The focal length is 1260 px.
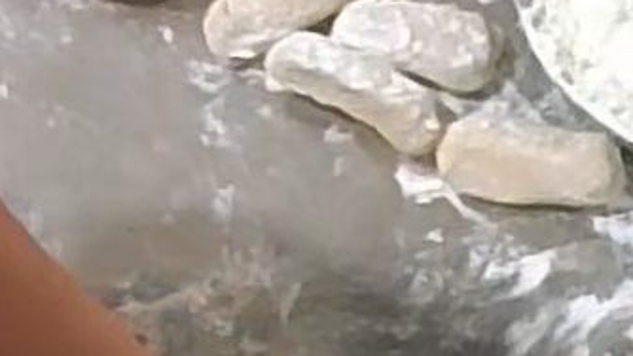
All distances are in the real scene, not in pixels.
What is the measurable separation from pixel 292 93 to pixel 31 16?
0.507 ft

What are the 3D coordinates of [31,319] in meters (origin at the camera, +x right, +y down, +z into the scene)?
(-0.101, 0.050, 0.451)

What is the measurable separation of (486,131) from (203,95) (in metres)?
0.160

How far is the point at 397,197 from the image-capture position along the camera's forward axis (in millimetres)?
676

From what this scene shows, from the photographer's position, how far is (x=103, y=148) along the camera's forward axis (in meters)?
0.685

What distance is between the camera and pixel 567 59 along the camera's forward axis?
2.031ft

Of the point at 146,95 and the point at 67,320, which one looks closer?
the point at 67,320

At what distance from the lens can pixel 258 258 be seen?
2.183 ft

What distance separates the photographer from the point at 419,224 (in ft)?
2.197

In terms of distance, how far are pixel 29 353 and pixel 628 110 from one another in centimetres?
30.9

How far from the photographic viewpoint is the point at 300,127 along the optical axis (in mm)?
698

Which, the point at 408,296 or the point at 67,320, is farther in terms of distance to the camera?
the point at 408,296

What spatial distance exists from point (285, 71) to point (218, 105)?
5.0cm

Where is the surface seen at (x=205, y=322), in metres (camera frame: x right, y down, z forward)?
(-0.058, 0.075, 0.656)

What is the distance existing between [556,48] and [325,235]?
6.19 inches

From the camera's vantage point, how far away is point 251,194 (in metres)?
0.683

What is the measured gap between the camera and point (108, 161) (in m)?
0.683

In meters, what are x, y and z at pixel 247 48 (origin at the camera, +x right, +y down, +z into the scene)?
(-0.038, -0.072, 0.694)

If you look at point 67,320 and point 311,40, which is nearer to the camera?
point 67,320

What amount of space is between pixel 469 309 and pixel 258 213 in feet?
0.406

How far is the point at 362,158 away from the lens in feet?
2.252
